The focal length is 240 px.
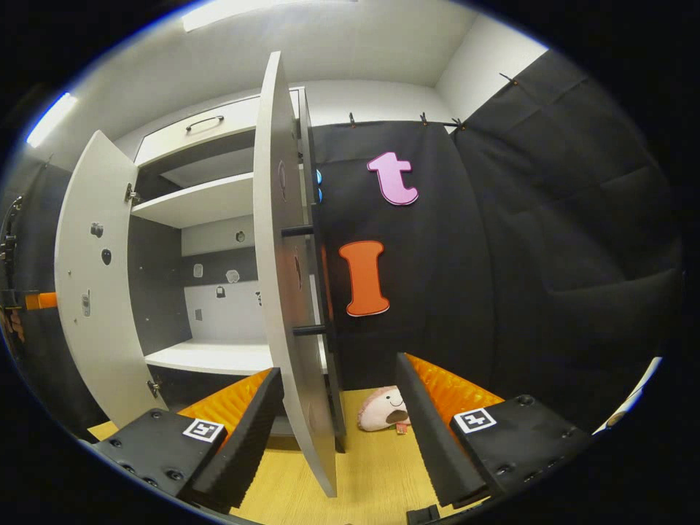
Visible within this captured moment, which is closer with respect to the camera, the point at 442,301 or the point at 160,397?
the point at 160,397

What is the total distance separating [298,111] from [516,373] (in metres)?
0.950

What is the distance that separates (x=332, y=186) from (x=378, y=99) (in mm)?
814

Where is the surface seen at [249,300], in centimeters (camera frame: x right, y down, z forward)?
(-22.2, 9.5, 48.0)

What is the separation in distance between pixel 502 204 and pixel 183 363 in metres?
0.886

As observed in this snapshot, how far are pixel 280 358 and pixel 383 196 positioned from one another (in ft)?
1.957

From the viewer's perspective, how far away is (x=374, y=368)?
599 millimetres

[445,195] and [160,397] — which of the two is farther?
[445,195]

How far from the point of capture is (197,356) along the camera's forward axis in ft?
1.125

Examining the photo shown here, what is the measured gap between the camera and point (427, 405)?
8.3cm

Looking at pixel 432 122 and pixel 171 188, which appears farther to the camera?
pixel 432 122

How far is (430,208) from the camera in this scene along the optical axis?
63.5 cm

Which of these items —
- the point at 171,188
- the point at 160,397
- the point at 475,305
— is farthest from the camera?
the point at 475,305

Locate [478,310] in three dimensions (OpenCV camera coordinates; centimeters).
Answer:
(38.4, 15.6, 60.6)

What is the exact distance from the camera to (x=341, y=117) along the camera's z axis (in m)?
0.876

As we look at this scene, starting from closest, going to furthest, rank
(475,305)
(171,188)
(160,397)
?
(160,397) < (171,188) < (475,305)

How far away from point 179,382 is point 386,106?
1.472 meters

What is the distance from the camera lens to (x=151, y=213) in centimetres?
35.1

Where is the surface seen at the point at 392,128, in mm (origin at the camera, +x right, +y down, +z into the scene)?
(155, -520, 672)

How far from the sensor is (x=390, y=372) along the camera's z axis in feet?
1.964

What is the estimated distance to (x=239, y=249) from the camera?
0.489 metres

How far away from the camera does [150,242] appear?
1.246 feet

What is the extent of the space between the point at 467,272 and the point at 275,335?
621 mm
